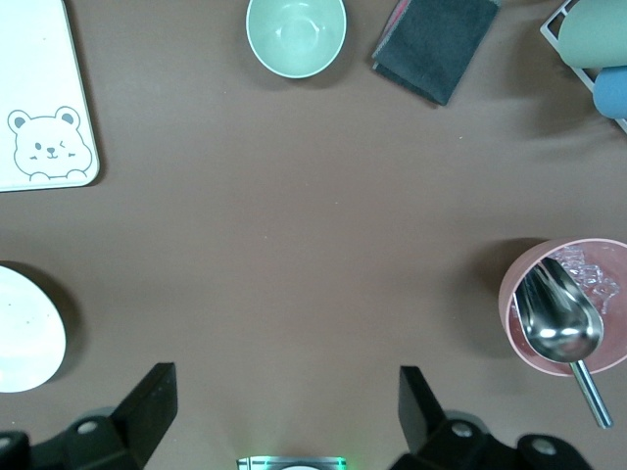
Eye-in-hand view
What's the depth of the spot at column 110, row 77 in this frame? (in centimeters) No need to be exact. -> 52 cm.
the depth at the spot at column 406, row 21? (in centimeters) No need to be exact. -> 47 cm.
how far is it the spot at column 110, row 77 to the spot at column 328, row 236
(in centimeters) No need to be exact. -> 38 cm.
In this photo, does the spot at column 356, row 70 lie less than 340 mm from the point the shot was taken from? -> Nope.
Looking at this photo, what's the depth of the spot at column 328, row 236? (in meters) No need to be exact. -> 0.57 m.
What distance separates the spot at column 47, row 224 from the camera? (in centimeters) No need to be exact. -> 58 cm.
